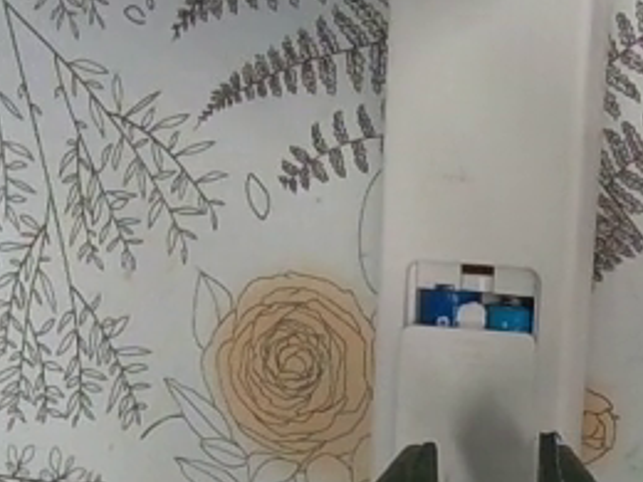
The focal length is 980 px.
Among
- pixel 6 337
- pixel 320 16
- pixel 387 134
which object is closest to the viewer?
pixel 387 134

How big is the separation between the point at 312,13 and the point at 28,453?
0.119 m

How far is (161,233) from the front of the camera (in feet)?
0.706

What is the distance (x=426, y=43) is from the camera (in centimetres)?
16.7

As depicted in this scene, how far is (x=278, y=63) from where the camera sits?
0.202 metres

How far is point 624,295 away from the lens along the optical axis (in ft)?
0.570

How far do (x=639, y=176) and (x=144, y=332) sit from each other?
0.361 ft

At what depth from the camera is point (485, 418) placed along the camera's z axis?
0.539 feet

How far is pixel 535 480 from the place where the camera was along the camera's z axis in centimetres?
16.2

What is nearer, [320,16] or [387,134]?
[387,134]

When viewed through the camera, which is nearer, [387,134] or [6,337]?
[387,134]

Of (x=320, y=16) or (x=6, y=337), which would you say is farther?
(x=6, y=337)

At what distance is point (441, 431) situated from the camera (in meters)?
0.167

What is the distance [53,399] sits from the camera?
0.229 m

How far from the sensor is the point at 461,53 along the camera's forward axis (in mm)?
164

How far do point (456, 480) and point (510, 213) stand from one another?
4.8 cm

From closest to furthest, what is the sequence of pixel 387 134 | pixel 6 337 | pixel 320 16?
1. pixel 387 134
2. pixel 320 16
3. pixel 6 337

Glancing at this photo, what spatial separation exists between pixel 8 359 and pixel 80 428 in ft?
0.078

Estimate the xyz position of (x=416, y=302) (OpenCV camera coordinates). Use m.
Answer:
(0.017, 0.011, 0.169)

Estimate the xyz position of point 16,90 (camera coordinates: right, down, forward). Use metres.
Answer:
(-0.065, -0.032, 0.229)

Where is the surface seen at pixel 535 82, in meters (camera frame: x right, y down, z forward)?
(0.035, -0.026, 0.159)

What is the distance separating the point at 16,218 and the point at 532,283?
124 millimetres

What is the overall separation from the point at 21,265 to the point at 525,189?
123 mm
